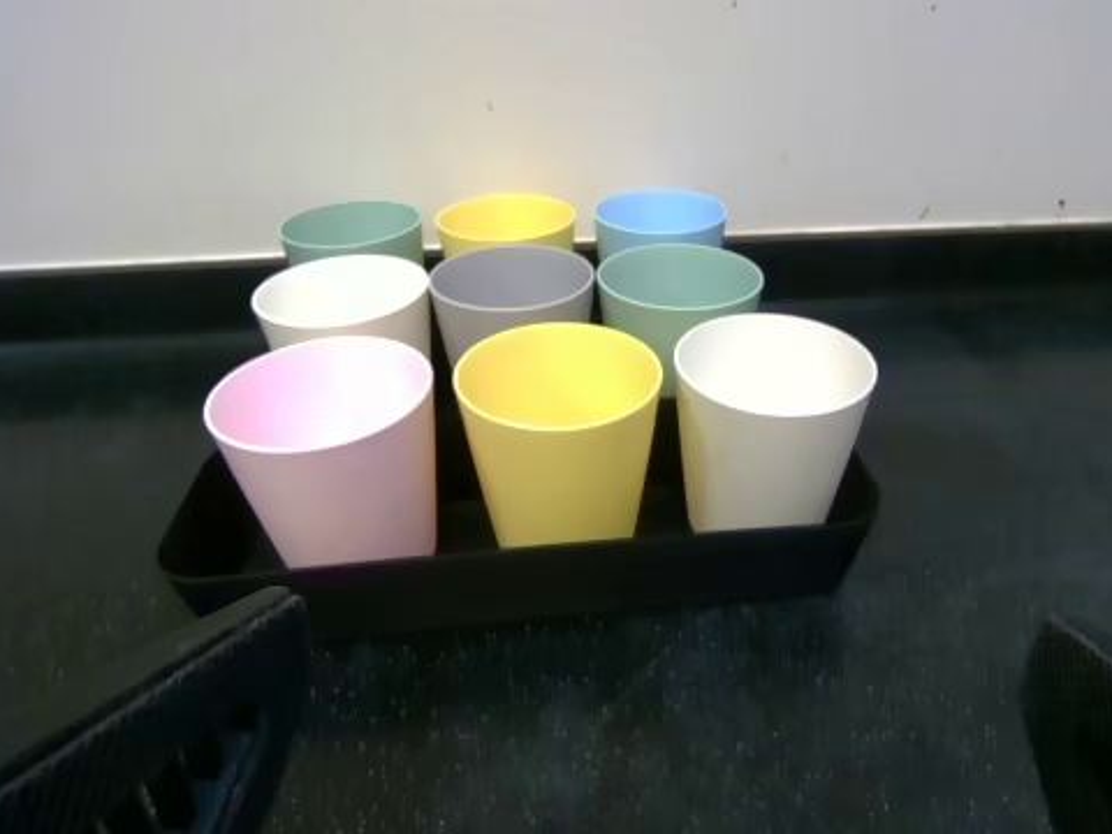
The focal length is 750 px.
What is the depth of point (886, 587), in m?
0.30
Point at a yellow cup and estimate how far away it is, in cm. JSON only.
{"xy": [559, 381], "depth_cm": 30.6}
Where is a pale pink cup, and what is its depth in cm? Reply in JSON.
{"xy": [316, 415], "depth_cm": 29.0}
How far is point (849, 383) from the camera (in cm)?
28.0
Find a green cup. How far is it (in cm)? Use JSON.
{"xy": [374, 228], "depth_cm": 42.8}
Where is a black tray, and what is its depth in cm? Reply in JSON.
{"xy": [668, 568], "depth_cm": 27.6}
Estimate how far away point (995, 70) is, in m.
0.46
